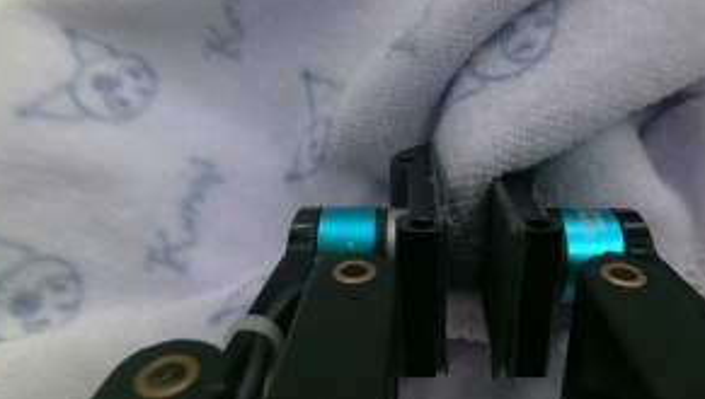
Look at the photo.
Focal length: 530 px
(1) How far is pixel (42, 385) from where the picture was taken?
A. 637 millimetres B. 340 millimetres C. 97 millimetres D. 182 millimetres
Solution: C
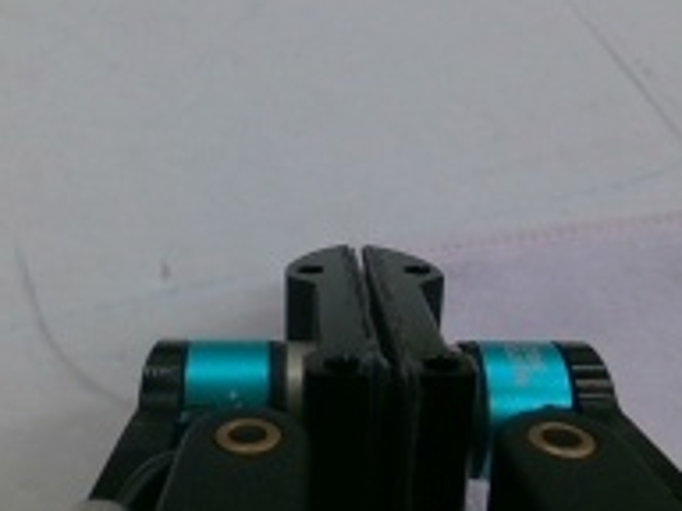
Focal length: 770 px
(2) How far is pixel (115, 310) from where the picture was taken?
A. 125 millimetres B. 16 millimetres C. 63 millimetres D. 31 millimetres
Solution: A
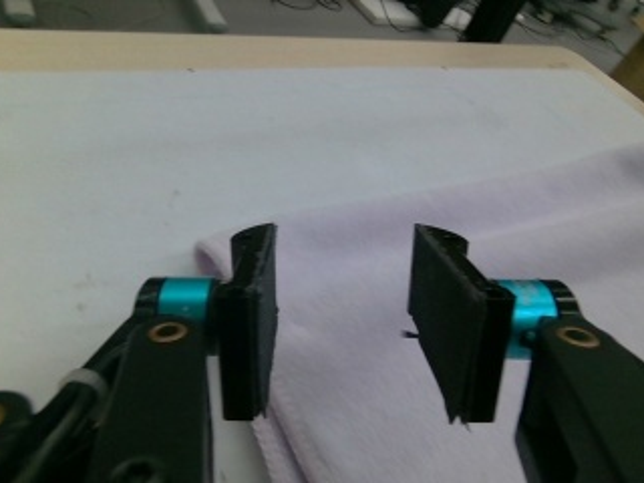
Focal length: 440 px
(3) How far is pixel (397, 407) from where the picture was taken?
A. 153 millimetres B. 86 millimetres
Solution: A
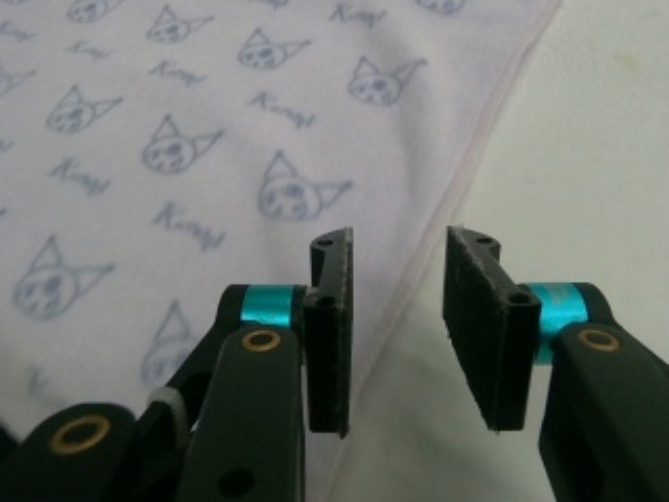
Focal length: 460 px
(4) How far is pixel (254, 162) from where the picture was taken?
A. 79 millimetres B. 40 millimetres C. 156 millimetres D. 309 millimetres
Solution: C
